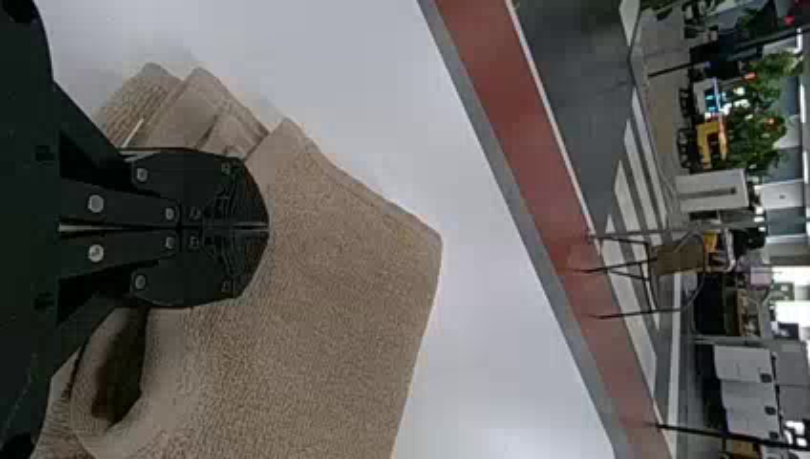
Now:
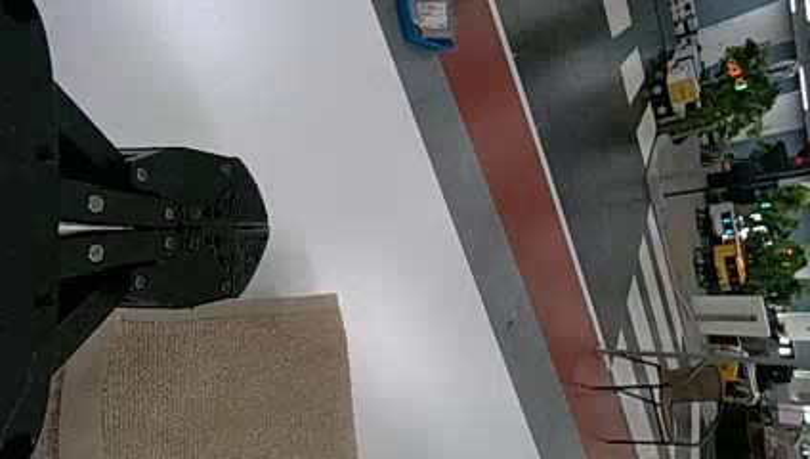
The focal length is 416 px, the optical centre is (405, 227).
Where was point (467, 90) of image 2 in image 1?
out of view
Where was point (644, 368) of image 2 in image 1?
[631, 247]
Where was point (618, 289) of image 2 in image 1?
[605, 177]
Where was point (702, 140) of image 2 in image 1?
[686, 14]
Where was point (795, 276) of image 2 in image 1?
[774, 146]
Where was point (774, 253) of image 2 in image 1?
[755, 125]
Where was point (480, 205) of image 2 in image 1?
[462, 98]
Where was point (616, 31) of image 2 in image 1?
out of view
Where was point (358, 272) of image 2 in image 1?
[339, 107]
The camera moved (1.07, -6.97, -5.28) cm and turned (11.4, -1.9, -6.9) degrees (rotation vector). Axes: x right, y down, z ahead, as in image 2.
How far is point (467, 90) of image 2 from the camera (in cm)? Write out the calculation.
Same point in image 1: out of view, so can't triangulate
Estimated depth ≈ 226.4 cm
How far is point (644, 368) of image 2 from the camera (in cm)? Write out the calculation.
Same point in image 1: (631, 247)
Lens distortion: small
Corrected for the turn = (631, 247) rotated by (-11.4, 1.9, 6.9) degrees = (649, 363)
Shift in x = 649 − 644 = 5 px, too small to triangulate
Estimated depth ≈ 418.2 cm
